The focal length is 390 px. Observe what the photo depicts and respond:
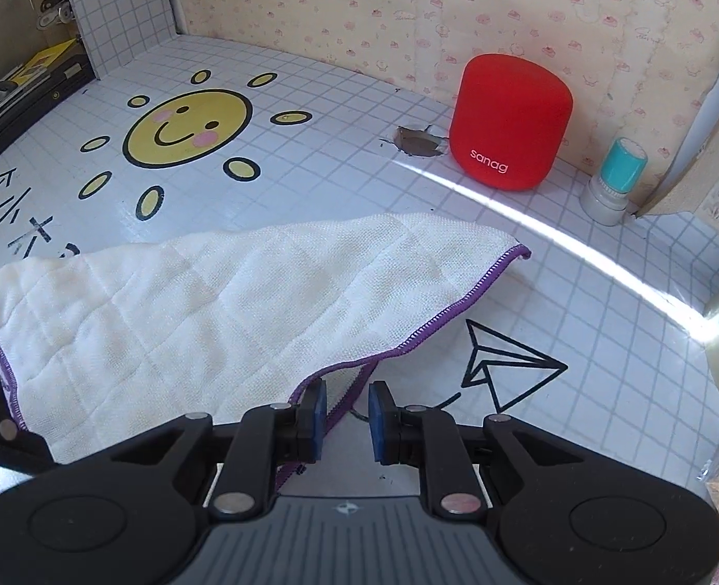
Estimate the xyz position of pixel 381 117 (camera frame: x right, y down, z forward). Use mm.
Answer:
(19, -142, 291)

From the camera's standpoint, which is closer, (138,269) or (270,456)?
(270,456)

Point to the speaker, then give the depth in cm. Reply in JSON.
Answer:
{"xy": [511, 124], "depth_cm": 20.2}

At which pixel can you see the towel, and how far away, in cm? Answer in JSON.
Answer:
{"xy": [218, 311], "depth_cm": 19.1}

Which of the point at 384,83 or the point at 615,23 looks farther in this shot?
the point at 384,83

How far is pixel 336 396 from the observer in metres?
0.172

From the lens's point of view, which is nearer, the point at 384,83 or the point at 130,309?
the point at 130,309

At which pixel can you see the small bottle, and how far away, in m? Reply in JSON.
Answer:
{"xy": [615, 181], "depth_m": 0.212}

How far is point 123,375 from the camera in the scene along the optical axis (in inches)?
6.77

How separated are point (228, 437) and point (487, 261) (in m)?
0.151

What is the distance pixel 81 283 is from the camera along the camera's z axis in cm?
19.2

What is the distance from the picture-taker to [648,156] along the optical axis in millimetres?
218

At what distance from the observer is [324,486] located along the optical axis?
0.499ft

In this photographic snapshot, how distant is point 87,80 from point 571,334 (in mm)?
576

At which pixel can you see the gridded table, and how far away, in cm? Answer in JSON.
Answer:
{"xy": [343, 93], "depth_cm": 31.1}

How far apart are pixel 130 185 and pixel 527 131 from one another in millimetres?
276

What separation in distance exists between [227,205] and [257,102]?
0.422 feet

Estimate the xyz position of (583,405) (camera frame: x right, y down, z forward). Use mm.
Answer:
(118, 58, 171)

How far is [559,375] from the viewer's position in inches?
7.10

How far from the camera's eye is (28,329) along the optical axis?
0.593ft

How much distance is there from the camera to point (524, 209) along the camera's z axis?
9.51 inches
